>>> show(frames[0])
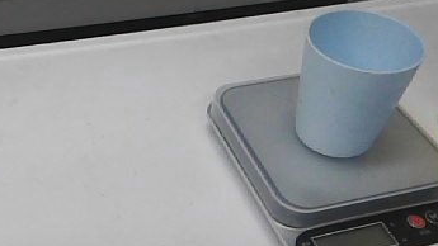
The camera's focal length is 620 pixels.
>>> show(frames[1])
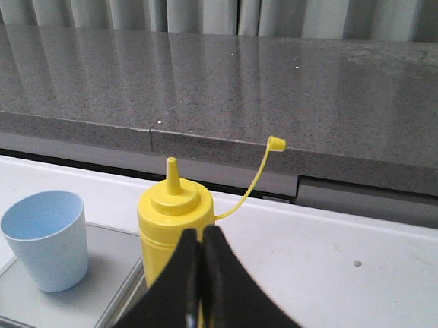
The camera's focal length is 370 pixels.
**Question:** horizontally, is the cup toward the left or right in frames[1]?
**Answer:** left

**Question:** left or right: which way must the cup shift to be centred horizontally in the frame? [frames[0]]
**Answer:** left

